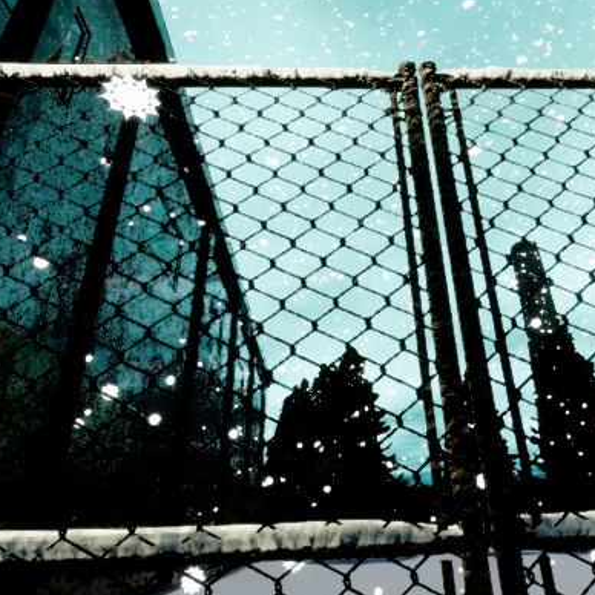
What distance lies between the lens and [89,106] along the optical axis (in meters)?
12.7

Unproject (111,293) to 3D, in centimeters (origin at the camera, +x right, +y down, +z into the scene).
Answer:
(-466, -17, 1303)

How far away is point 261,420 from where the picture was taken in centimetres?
5077

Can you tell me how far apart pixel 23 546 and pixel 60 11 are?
251 cm

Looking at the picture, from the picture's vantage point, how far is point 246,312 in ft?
114

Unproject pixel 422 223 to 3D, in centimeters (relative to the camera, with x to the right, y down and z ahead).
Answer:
(42, -25, 157)

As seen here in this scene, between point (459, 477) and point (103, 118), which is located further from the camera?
point (103, 118)

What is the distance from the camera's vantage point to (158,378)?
61.0ft

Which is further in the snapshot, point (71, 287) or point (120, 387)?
point (120, 387)

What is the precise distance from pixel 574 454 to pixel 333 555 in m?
32.9

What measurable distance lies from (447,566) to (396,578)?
19.1 metres

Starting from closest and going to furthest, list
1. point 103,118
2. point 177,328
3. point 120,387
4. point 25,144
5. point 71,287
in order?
point 25,144
point 71,287
point 103,118
point 120,387
point 177,328

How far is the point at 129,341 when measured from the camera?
15.7 metres

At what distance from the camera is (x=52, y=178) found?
11.1 metres

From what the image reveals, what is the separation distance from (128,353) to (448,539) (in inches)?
608

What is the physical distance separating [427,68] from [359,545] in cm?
168

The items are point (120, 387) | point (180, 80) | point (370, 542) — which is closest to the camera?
point (370, 542)

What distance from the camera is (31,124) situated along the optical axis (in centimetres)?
234

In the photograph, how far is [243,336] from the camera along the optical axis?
1545 inches

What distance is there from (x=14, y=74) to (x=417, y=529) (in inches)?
80.8

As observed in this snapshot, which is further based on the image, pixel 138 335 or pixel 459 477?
pixel 138 335

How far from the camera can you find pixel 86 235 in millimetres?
12736

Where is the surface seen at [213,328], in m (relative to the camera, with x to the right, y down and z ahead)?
(-4.61, 1.65, 28.88)
